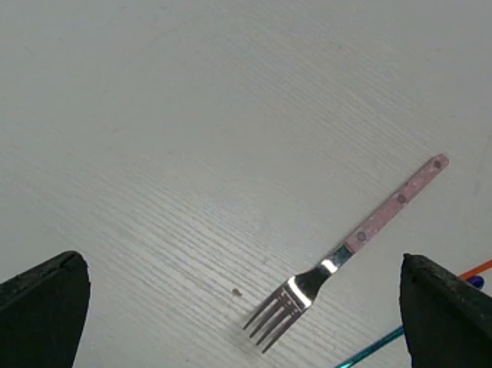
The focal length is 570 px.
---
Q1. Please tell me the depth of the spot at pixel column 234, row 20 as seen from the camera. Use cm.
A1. 43.8

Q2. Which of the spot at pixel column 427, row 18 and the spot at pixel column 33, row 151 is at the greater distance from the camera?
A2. spot at pixel column 427, row 18

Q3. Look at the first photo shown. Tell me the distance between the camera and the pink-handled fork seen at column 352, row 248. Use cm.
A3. 40.3

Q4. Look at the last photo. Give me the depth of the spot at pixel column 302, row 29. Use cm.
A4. 45.0

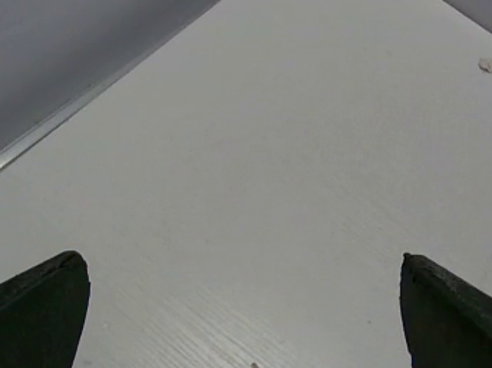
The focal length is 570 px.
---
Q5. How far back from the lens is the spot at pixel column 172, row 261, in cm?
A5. 44.3

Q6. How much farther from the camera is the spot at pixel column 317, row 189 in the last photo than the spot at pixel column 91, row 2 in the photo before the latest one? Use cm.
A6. 8.8

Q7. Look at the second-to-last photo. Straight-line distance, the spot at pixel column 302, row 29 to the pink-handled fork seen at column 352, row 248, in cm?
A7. 17.9

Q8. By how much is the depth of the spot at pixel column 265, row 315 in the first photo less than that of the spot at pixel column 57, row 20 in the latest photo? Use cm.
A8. 11.0

